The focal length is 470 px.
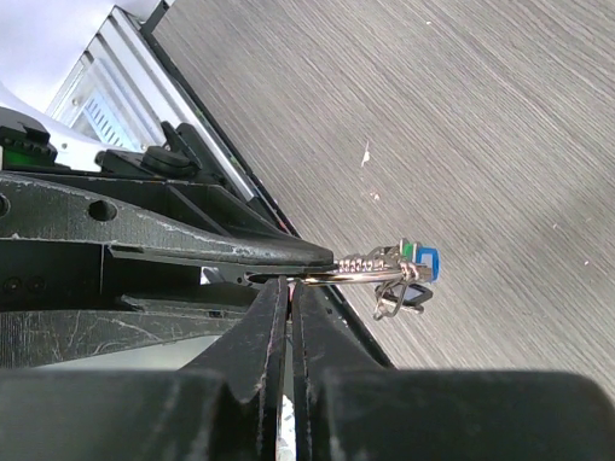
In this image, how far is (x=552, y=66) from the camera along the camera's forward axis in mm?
367

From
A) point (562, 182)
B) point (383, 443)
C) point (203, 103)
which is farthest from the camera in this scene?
point (203, 103)

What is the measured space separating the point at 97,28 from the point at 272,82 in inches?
11.85

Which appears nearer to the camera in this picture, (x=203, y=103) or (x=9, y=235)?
(x=9, y=235)

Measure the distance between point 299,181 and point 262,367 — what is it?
395 mm

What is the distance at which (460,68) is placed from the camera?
40.0 centimetres

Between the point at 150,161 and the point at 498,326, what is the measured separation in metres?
0.31

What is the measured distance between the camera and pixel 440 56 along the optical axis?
0.41 meters

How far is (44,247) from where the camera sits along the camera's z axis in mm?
169

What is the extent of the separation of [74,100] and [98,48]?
79 mm

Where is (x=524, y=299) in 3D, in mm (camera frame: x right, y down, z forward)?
(169, 54, 368)

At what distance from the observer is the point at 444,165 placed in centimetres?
40.3

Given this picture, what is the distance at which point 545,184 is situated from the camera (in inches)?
14.39

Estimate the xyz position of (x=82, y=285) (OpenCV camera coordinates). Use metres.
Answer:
(-0.086, 0.021, 0.179)

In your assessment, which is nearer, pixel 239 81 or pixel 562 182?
pixel 562 182

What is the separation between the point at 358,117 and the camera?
44.2cm

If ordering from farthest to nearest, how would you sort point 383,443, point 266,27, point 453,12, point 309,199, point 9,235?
point 266,27 → point 309,199 → point 453,12 → point 9,235 → point 383,443

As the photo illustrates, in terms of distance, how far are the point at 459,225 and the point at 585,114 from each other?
0.401 feet

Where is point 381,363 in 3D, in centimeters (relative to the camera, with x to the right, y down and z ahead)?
(1.3, 2.3, 8.3)

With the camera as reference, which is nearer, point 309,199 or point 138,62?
point 309,199

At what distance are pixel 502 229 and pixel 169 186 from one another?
27.9 centimetres

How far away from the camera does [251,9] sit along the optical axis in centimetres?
50.8

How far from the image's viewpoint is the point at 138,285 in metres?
0.19
